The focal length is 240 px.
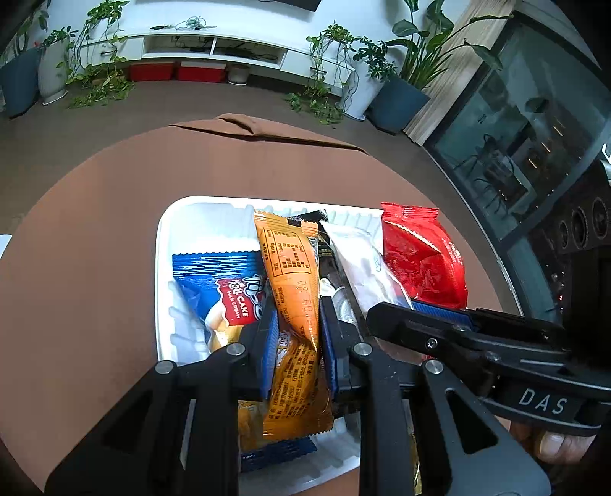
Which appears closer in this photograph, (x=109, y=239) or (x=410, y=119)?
(x=109, y=239)

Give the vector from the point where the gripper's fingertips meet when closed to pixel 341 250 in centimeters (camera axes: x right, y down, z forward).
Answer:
(3.1, -3.1, 3.3)

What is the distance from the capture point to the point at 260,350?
3.18 inches

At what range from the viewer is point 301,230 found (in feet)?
0.473

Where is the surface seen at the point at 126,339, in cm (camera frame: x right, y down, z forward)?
(-13.9, 7.7, 14.3)

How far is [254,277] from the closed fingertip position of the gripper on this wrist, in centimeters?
3.5

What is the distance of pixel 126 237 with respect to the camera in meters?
0.187

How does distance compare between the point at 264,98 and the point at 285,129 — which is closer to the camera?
the point at 285,129

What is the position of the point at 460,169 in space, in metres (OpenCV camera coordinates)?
(1.880, -0.872, 2.161)

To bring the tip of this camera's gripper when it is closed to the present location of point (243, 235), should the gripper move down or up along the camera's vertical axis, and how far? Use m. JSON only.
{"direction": "up", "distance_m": 0.043}

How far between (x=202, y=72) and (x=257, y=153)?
62.84 inches

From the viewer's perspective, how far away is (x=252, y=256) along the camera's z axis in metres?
0.152

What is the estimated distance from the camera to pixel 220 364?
7.0cm

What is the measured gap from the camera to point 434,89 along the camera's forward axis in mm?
1680

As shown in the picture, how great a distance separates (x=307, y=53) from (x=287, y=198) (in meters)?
1.585

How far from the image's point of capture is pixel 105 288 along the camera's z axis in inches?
6.12

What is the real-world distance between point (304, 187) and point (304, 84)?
65.97 inches

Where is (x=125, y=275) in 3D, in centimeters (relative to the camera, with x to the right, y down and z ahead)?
(-15.4, 2.7, 17.0)

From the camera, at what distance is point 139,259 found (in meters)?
0.182

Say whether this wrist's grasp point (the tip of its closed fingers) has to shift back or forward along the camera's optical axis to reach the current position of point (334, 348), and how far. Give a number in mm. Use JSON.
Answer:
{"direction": "back", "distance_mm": 49}

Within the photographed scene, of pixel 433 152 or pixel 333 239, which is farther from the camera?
pixel 433 152

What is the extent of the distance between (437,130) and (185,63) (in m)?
2.584

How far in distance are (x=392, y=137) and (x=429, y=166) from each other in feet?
1.533

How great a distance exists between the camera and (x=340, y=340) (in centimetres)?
8.6

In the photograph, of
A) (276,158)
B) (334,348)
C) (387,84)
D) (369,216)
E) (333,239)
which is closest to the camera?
(334,348)

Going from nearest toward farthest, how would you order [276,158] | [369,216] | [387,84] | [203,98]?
[369,216] → [276,158] → [203,98] → [387,84]

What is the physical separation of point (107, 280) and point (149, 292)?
46mm
